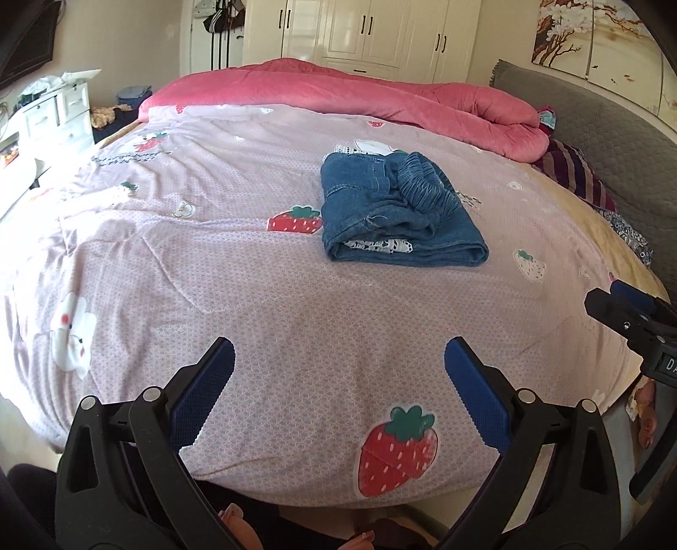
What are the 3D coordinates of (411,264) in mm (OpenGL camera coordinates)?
(74, 6, -256)

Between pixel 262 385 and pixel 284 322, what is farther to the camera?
pixel 284 322

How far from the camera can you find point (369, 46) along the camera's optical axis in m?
1.887

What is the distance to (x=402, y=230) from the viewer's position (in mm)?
240

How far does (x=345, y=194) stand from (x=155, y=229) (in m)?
0.218

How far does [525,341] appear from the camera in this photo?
0.195 meters

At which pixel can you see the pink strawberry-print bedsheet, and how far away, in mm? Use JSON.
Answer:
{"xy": [237, 296], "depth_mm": 205}

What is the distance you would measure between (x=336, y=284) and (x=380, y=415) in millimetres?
116

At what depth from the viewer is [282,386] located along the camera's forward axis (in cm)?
15.9

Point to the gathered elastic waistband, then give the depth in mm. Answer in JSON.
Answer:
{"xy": [422, 186], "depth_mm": 254}

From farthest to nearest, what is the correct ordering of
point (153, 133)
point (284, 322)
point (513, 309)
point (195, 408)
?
point (153, 133)
point (513, 309)
point (284, 322)
point (195, 408)

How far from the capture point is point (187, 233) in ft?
0.824

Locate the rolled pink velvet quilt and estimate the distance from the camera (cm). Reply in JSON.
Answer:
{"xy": [380, 98], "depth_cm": 63.4}

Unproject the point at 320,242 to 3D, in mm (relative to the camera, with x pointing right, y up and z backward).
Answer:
(-18, 28, -265)

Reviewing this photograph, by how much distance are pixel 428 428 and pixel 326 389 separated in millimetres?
79

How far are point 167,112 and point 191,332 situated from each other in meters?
0.823

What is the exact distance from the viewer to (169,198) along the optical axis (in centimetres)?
29.2

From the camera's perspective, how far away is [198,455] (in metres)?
0.121

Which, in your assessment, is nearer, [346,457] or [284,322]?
[346,457]

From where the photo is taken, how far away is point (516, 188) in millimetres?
461
